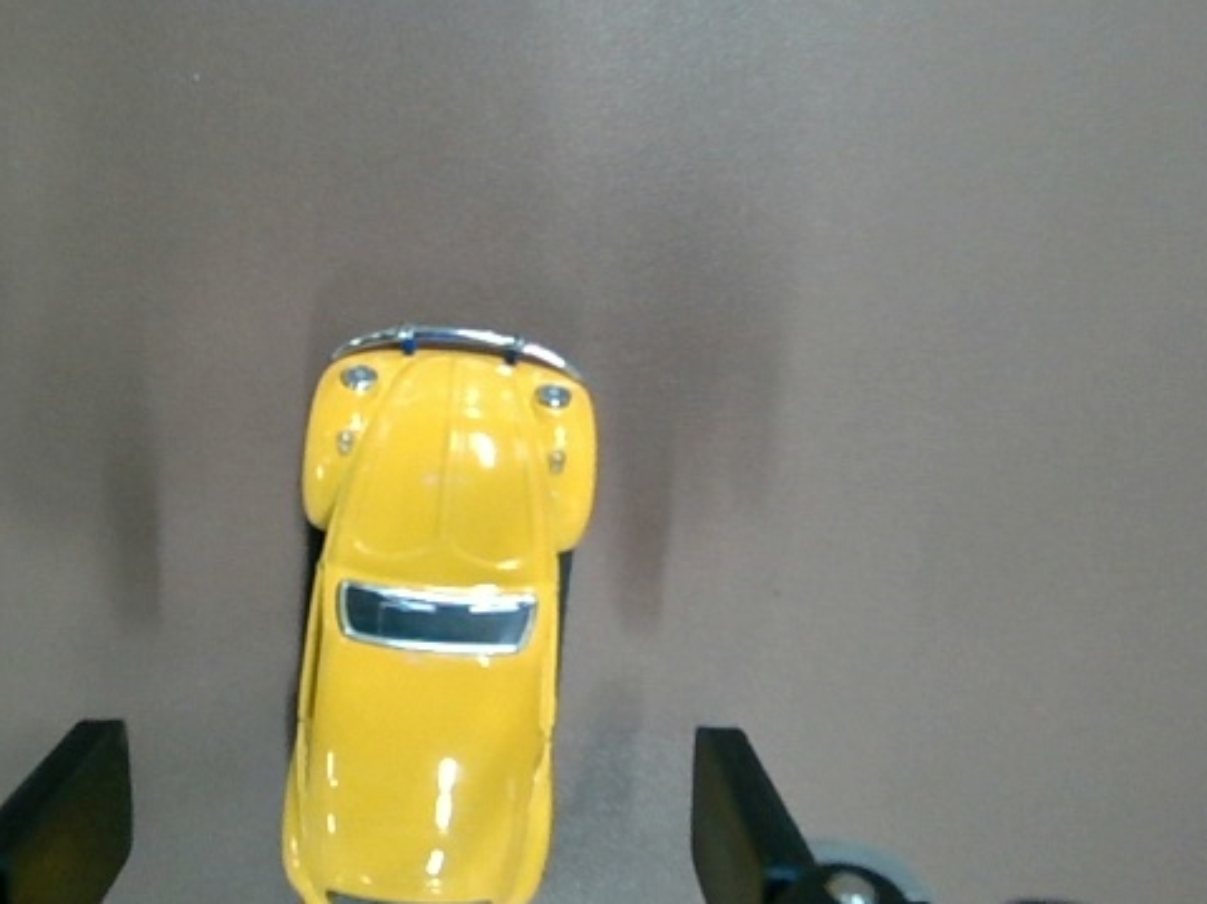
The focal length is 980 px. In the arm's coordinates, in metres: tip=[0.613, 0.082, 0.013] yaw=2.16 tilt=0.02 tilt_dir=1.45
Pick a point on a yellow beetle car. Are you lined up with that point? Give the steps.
Yellow beetle car: at (454, 434)
Where the gripper would land: (420, 748)
Gap right in the picture ≈ 0.006 m
Gap up in the picture ≈ 0.055 m
Picture right, in the arm's axes = (cos(yaw), sin(yaw)) = (cos(2.16), sin(2.16)) = (-0.556, 0.831)
Picture up, in the arm's axes = (-sin(yaw), cos(yaw)) = (-0.831, -0.556)
Move = gap right × picture right + gap up × picture up = 0.006 × (-0.556, 0.831) + 0.055 × (-0.831, -0.556) = (-0.049, -0.026) m
Target = tip + move = (0.613, 0.082) + (-0.049, -0.026) = (0.564, 0.056) m
Length of the move = √((-0.049)² + (-0.026)²) = 0.055 m
Lined up (within 0.02 m)? 0.055 ≥ 0.02, so no
